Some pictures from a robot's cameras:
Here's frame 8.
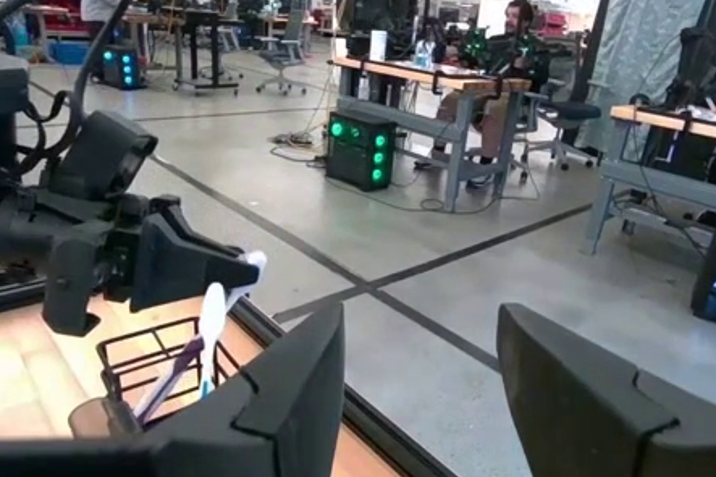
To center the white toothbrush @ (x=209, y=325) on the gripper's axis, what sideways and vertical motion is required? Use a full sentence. Move the gripper 10.6 cm to the left and 9.5 cm down.
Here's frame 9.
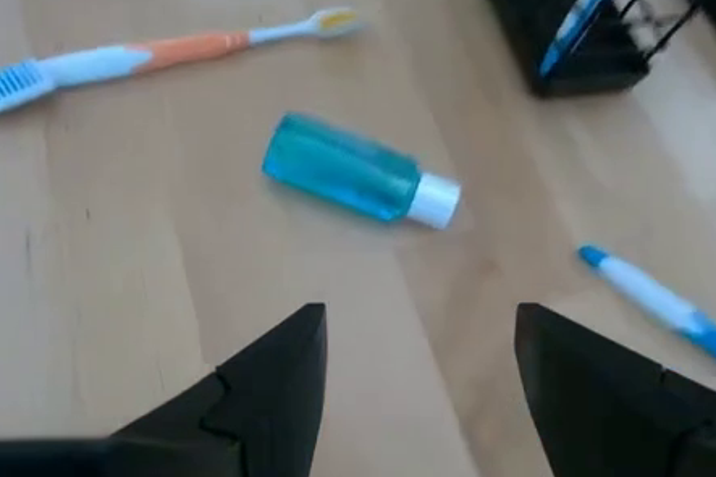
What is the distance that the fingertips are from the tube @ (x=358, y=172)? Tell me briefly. It's 14.1 cm.
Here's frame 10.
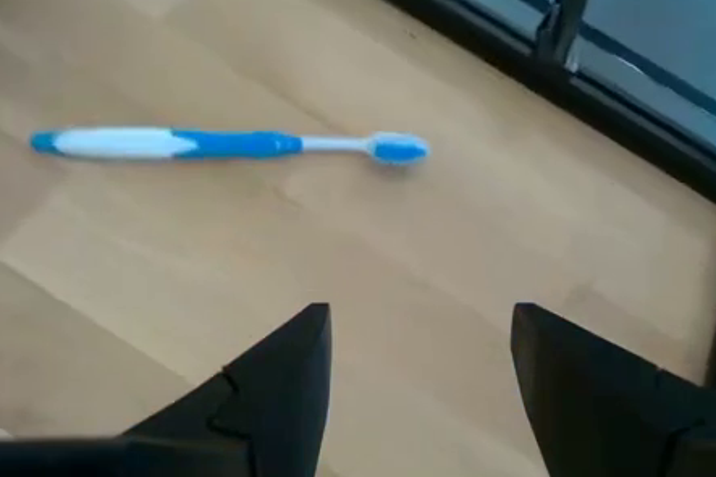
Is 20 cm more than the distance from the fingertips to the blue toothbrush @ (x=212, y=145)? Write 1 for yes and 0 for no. 1
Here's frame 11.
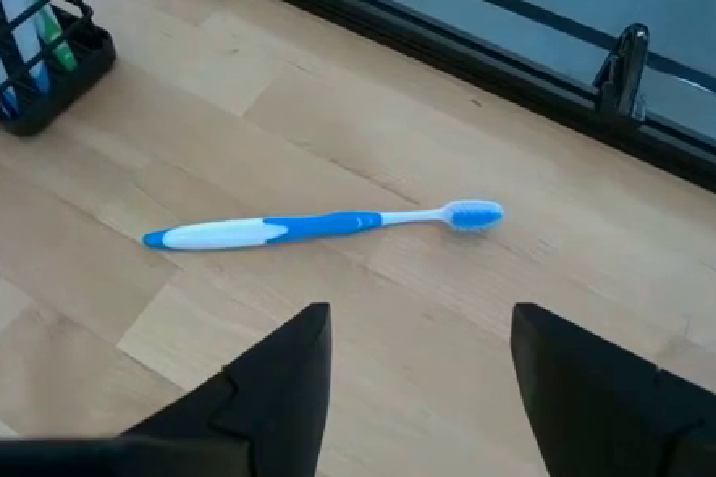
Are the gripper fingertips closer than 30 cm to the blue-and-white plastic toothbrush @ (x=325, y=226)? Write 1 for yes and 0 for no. 1
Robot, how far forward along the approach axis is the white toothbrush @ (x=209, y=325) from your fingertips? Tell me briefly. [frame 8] Close to 16.2 cm.
